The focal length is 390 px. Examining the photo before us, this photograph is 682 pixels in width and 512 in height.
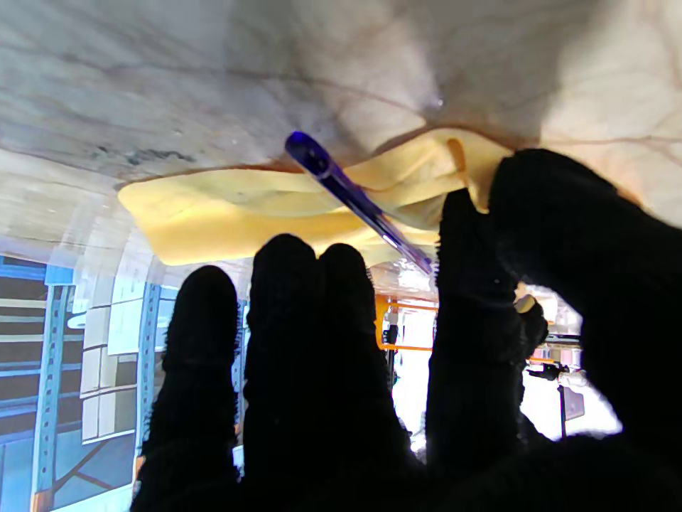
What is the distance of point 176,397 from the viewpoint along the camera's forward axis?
103 millimetres

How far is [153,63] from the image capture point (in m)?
0.075

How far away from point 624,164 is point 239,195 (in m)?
0.114

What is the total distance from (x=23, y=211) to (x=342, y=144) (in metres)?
0.185

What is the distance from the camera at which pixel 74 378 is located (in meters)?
0.409

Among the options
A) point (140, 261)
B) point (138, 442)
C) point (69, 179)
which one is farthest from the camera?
point (138, 442)

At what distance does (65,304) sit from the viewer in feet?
1.355

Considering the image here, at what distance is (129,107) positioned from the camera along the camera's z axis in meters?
0.091

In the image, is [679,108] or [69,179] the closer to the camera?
[679,108]

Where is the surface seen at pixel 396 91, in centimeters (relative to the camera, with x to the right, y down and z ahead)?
(1.1, -3.2, 7.5)

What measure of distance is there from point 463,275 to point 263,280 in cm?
5.2

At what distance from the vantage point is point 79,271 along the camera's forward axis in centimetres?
42.8

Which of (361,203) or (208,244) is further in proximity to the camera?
(208,244)

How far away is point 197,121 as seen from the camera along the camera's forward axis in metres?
0.094

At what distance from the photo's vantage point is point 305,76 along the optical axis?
74mm

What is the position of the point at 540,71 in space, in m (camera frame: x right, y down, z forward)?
(0.035, -0.032, 0.065)

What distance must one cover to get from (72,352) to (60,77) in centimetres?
41.9
